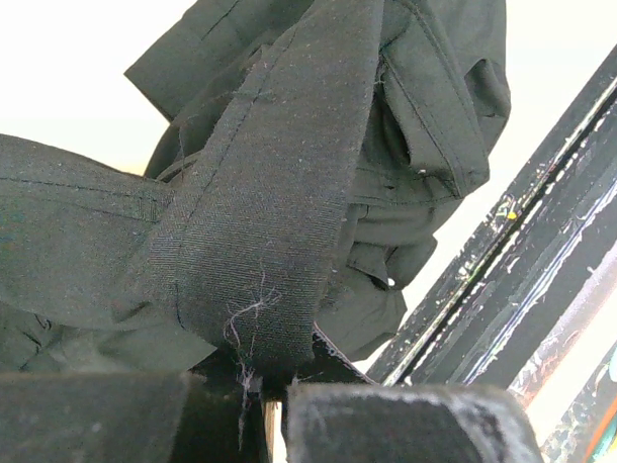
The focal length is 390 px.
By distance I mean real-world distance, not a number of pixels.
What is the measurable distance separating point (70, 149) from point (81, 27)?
0.261ft

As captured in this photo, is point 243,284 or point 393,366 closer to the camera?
point 243,284

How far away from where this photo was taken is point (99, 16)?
0.260m

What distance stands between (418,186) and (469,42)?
109 millimetres

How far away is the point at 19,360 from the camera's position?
0.244 metres

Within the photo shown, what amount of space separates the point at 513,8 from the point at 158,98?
1.049 ft

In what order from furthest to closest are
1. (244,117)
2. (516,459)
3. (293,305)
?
(244,117) > (293,305) > (516,459)

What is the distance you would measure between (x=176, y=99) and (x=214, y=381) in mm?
252

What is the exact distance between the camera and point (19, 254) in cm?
19.7

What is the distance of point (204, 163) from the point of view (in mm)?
119

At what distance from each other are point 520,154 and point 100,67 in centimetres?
36.8

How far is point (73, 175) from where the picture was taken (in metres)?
0.190

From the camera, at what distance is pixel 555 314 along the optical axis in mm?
414

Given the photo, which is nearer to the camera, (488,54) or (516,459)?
(516,459)

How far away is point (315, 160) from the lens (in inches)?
4.25

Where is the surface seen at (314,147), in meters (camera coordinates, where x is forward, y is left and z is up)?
(0.110, -0.002, 0.024)

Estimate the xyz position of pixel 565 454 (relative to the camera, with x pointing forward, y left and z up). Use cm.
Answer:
(44.1, -29.4, -25.5)

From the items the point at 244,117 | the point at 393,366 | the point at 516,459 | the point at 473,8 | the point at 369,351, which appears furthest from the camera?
the point at 393,366

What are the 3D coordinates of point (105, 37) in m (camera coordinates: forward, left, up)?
(0.263, 0.136, 0.130)

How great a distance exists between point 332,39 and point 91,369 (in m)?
0.232

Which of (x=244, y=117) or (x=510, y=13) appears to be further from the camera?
(x=510, y=13)

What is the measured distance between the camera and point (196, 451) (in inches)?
1.52

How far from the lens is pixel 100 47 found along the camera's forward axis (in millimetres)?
263
